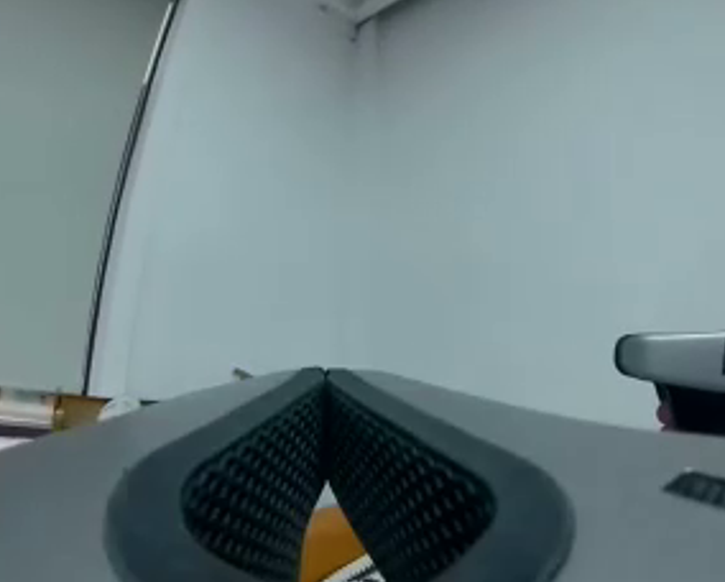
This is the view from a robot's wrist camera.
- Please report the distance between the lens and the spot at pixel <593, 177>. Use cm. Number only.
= 113.9
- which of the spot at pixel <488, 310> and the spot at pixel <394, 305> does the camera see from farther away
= spot at pixel <394, 305>
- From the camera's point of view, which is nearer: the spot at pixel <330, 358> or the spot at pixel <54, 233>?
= spot at pixel <54, 233>
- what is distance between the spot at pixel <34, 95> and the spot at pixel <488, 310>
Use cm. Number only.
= 187.7
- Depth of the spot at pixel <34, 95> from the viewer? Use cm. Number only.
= 101.3
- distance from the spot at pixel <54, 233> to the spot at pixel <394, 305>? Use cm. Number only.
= 137.9
